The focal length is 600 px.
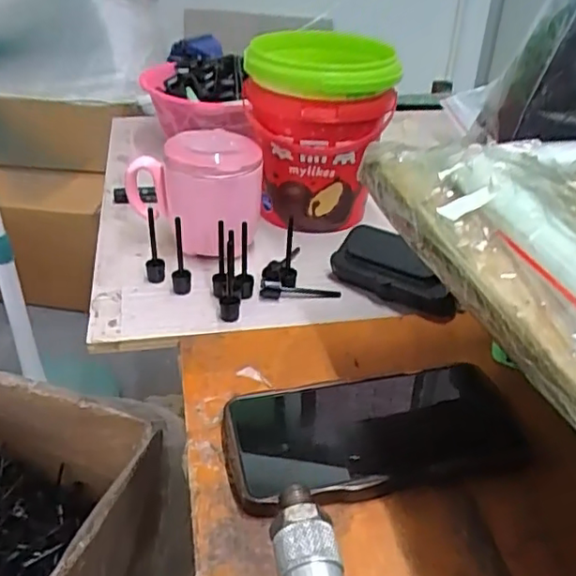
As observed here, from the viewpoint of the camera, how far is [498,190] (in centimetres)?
27.6

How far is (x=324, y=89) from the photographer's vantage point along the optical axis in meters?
0.47

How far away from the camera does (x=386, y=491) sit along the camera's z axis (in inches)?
12.60

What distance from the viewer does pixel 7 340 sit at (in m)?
1.55

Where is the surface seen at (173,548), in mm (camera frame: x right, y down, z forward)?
(-132, 299, 693)

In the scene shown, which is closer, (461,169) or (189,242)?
(461,169)

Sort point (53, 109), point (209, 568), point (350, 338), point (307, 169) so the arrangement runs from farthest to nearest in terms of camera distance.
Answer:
1. point (53, 109)
2. point (307, 169)
3. point (350, 338)
4. point (209, 568)

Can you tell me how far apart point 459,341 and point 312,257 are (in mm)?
158

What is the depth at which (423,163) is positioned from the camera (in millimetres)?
323

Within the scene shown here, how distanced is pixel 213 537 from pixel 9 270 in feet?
3.20

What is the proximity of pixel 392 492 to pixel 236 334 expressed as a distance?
0.537 feet

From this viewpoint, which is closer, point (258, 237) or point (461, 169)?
point (461, 169)

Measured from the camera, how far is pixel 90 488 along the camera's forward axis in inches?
34.90

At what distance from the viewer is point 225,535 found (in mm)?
299

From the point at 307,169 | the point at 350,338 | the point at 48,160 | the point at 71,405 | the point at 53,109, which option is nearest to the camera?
the point at 350,338

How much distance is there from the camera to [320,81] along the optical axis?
471mm

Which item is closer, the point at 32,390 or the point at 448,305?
the point at 448,305

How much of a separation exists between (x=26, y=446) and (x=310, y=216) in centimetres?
61.6

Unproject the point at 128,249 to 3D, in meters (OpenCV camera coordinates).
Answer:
(-0.139, -0.034, 0.528)

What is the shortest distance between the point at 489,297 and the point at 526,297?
0.01 meters

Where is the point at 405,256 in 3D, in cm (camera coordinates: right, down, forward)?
(8.7, -2.3, 44.8)

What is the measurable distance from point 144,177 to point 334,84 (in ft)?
0.67

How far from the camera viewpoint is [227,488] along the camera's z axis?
1.057 feet
